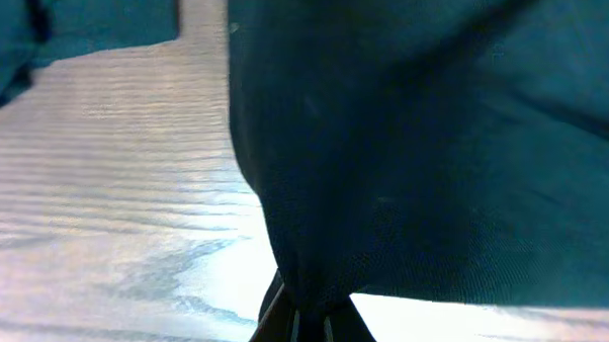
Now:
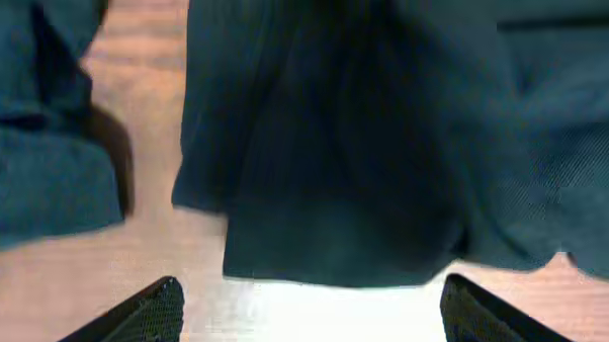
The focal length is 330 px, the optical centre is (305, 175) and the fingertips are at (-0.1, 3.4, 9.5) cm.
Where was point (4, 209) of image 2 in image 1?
[80, 19]
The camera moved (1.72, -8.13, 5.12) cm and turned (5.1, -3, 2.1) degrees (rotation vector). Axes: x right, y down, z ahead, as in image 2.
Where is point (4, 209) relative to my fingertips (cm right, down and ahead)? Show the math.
Match in image 1: (80, 19)
Lens distortion: small
Corrected for the turn = (80, 19) rotated by (-5.1, 3, -2.1) degrees = (107, 65)
Parallax in y = 65 − 209 = -144 px
Pixels from centre = 65 − 175 = -110 px
Depth = (focal length × move down − pixels from centre × move ahead) ÷ parallax = (330 × (-8.13) − (-110) × 5.12) ÷ (-144) = (-2682.9 − (-563.2)) ÷ (-144) = -2119.7 ÷ (-144) = 14.7 cm
Right of the camera ≈ -13.6 cm
Down from the camera ≈ 1.6 cm
From the fingertips = (right, down, depth) − fingertips = (-13.6, 1.6, 14.7) − (-0.1, 3.4, 9.5) = (-13.5, -1.8, 5.2) cm
If I closed now, would that point be between the fingertips? no
